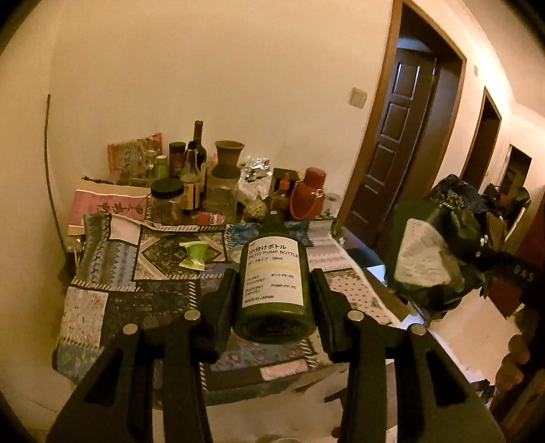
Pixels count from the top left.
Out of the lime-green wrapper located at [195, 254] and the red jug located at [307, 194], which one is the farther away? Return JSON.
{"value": "red jug"}

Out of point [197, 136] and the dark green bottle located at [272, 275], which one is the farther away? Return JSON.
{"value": "point [197, 136]"}

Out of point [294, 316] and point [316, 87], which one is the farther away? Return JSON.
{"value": "point [316, 87]"}

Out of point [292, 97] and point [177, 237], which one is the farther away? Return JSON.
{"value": "point [292, 97]"}

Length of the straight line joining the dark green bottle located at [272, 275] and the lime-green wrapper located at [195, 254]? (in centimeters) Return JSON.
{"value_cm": 43.9}

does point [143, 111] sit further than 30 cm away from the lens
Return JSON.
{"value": true}

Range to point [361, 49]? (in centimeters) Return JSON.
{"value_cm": 66.3}

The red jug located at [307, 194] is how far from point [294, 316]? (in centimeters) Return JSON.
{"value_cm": 57.0}

